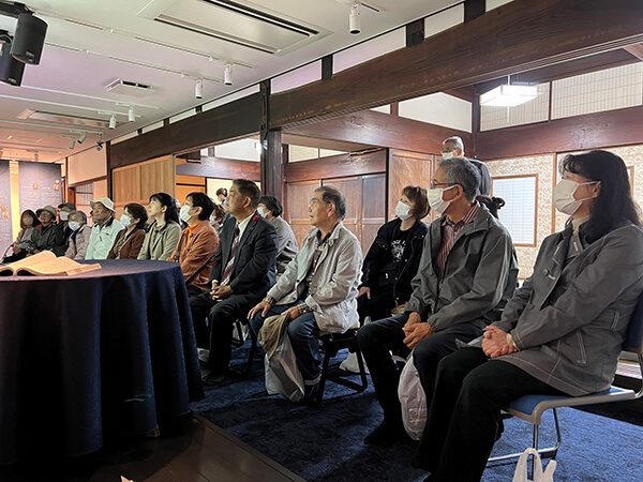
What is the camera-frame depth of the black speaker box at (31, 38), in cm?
311.7
